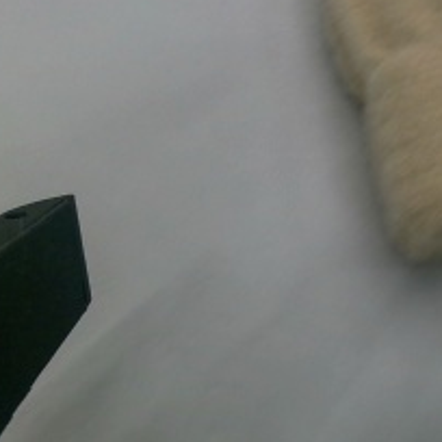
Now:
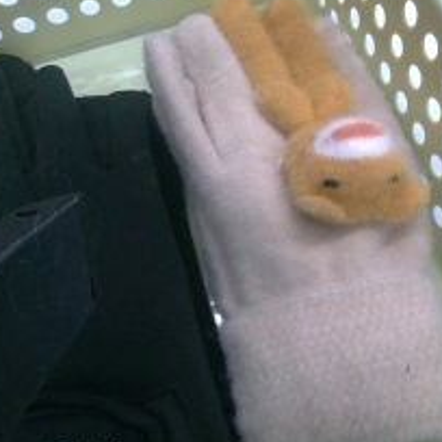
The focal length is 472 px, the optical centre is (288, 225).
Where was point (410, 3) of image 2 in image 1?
out of view
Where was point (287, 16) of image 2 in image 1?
out of view
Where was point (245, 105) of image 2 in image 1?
out of view
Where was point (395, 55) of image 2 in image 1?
out of view
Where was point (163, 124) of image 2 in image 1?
out of view
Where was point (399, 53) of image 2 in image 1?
out of view
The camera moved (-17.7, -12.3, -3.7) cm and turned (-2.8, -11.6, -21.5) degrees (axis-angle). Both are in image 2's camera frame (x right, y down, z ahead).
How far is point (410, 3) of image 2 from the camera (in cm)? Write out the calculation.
Same point in image 1: out of view, so can't triangulate
Estimated depth ~ 16.3 cm
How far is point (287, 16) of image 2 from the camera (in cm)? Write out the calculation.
Same point in image 1: out of view, so can't triangulate
Estimated depth ~ 21.1 cm
